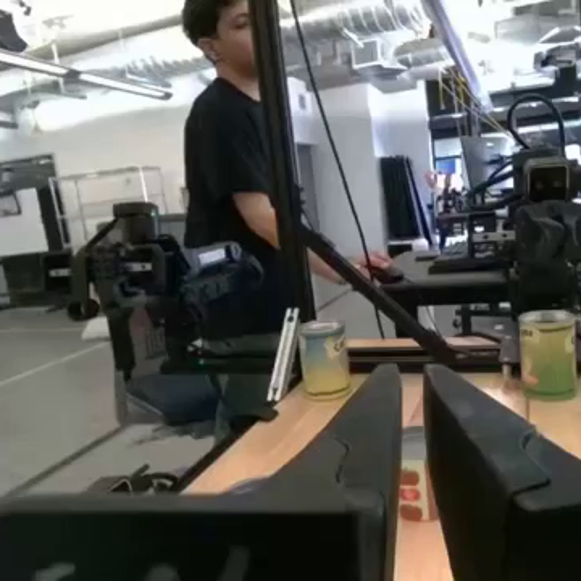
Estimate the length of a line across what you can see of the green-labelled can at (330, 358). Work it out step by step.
Actual size ≈ 6.2 cm
Edge pixels: (302, 362), (347, 357)
Size in the image = √((347 − 302)² + (362 − 357)²) = 45 px
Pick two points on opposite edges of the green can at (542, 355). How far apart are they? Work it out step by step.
Actual size ≈ 6.2 cm
Edge pixels: (522, 355), (575, 355)
Size in the image = 575 − 522 = 53 px
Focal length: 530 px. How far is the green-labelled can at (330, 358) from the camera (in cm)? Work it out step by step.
Depth = focal length × actual size / size in the image = 530 × 6.2 / 45 = 73.0 cm
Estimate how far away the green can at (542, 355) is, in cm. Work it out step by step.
Depth = focal length × actual size / size in the image = 530 × 6.2 / 53 = 62.0 cm
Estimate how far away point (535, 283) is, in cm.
70.7
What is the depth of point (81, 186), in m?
4.172
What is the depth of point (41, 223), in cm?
441.8
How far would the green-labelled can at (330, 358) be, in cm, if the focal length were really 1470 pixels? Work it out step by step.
Depth = focal length × actual size / size in the image = 1470 × 6.2 / 45 = 202.5 cm
